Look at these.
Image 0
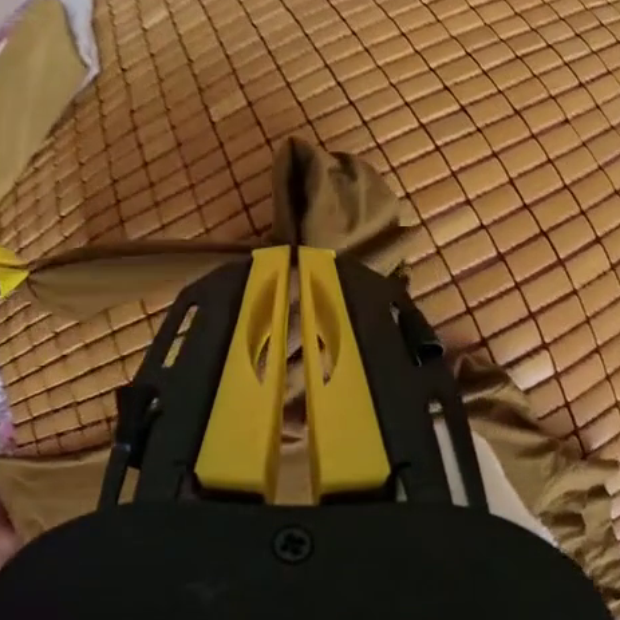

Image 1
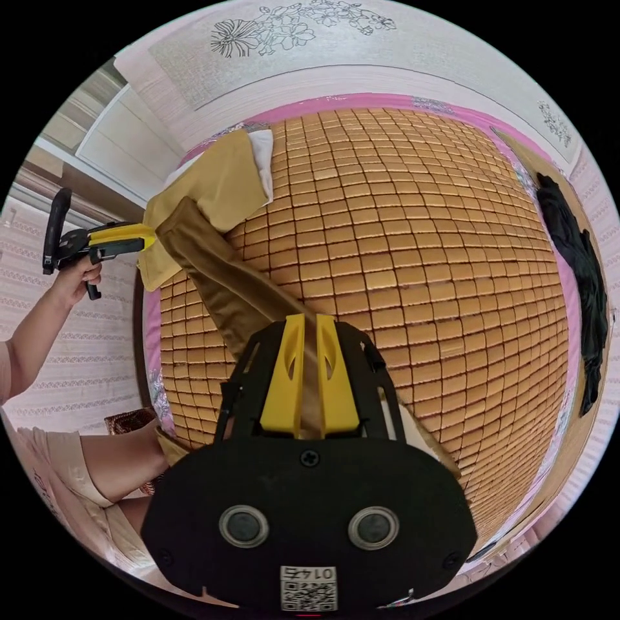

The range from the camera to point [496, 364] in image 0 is 10 in.
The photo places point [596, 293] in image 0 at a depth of 9 in.
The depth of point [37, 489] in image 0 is 14 in.
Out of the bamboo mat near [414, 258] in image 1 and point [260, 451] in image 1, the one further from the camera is the bamboo mat near [414, 258] in image 1.
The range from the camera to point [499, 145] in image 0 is 10 in.
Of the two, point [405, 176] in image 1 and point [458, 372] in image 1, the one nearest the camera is point [458, 372] in image 1.
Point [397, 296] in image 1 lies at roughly 9 in from the camera.
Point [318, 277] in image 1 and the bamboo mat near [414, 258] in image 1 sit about 5 in from each other.
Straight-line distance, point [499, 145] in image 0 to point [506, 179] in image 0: 1 in.
